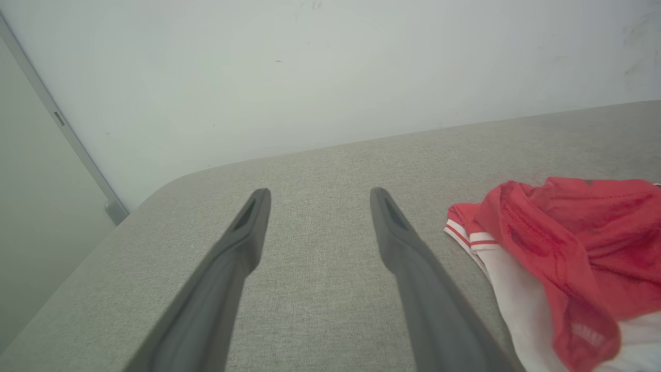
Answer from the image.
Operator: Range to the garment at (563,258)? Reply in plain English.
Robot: Roughly 15.3cm from the viewpoint.
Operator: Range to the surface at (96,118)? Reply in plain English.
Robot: Roughly 65.6cm from the viewpoint.
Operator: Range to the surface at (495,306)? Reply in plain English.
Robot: Roughly 18.7cm from the viewpoint.
